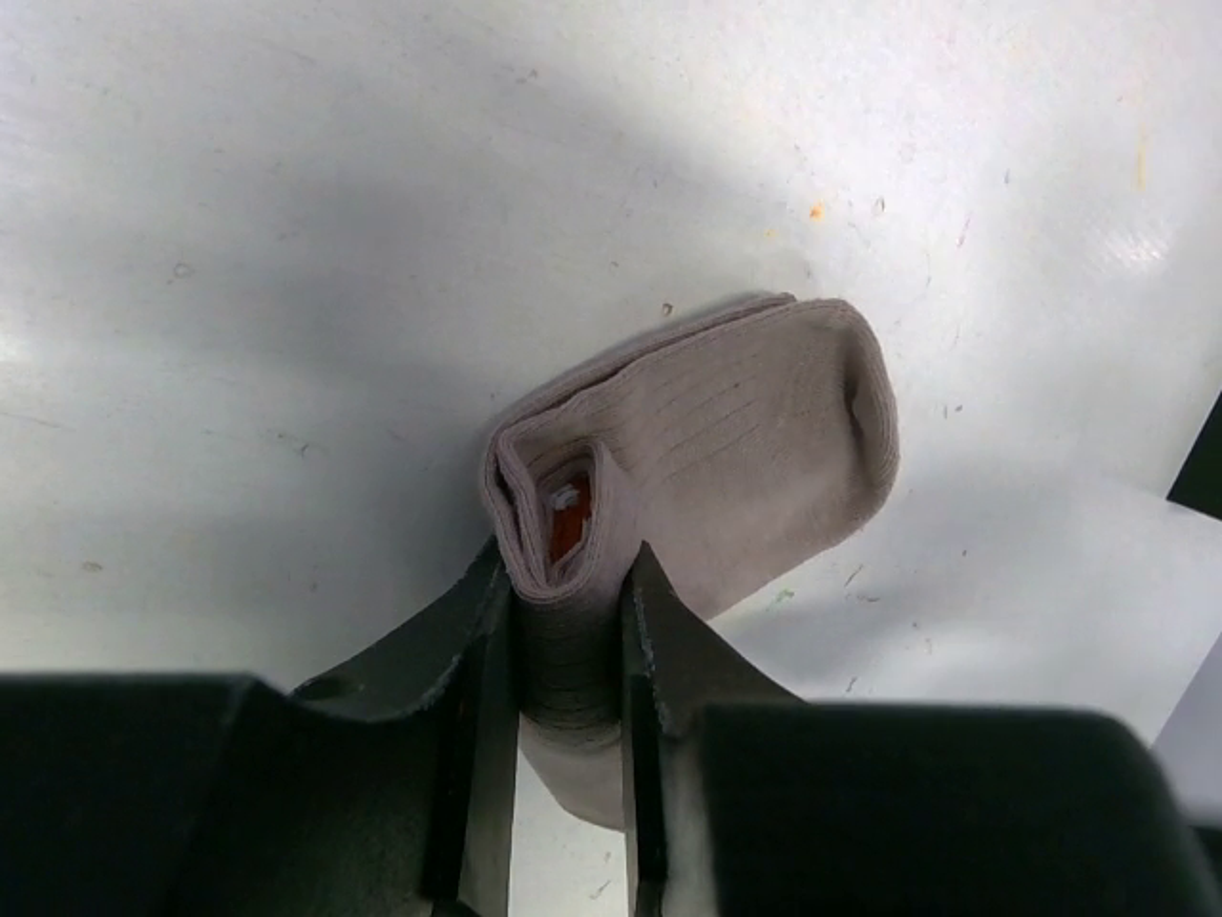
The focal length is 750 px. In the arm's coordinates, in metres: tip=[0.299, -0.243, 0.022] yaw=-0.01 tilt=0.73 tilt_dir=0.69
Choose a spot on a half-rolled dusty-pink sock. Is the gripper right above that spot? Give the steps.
Half-rolled dusty-pink sock: at (728, 440)
Going straight down, the gripper lands at: (543, 522)
Offset right in the picture ≈ 0.042 m
Offset up in the picture ≈ 0.013 m
Picture right, in the arm's axes = (cos(yaw), sin(yaw)) = (cos(-0.01), sin(-0.01)) = (1.000, -0.010)
Picture up, in the arm's axes = (-sin(yaw), cos(yaw)) = (0.010, 1.000)
Move = offset right × picture right + offset up × picture up = 0.042 × (1.000, -0.010) + 0.013 × (0.010, 1.000) = (0.042, 0.013) m
New position = tip + move = (0.299, -0.243) + (0.042, 0.013) = (0.341, -0.230) m
Length of the move = √(0.042² + 0.013²) = 0.044 m
Lined up (within 0.02 m)? 0.044 ≥ 0.02, so no
